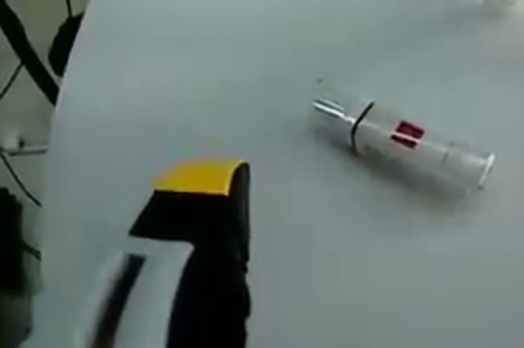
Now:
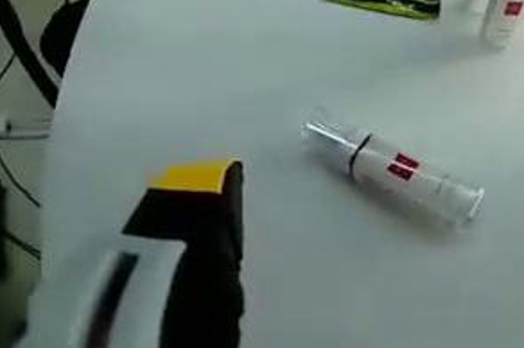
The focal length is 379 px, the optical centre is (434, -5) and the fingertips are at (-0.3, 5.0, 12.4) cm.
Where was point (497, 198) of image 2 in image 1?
[508, 163]
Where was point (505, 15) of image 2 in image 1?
out of view
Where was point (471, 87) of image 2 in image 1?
[475, 52]
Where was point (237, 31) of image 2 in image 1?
[238, 16]
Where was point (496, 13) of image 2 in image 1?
out of view
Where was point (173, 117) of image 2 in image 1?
[175, 106]
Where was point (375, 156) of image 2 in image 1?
[375, 129]
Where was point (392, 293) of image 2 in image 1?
[401, 271]
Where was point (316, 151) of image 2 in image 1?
[317, 127]
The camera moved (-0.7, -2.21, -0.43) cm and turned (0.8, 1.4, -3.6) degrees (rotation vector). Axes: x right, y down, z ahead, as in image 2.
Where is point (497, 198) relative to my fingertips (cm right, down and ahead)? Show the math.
Same point in image 1: (508, 163)
Lens distortion: too large to triangulate
Depth ≈ 23.3 cm
Right of the camera ≈ 4.4 cm
Down from the camera ≈ 14.1 cm
From the fingertips = (right, down, depth) − fingertips = (4.4, 14.1, 23.3) − (-0.3, 5.0, 12.4) = (4.7, 9.1, 10.9) cm
Is that point where the fingertips would close? no
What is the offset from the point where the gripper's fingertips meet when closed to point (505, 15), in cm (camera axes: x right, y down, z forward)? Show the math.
Same point in image 1: out of view, so can't triangulate
Depth ≈ 32.6 cm
Right of the camera = (x − centre x) × depth / focal length = (505 − 434) × 32.6 / 379 = 6.1 cm
Down from the camera = (y − centre y) × depth / focal length = (15 − (-5)) × 32.6 / 379 = 1.7 cm
From the fingertips = (right, down, depth) − fingertips = (6.1, 1.7, 32.6) − (-0.3, 5.0, 12.4) = (6.4, -3.3, 20.2) cm
Is that point where the fingertips would close? no
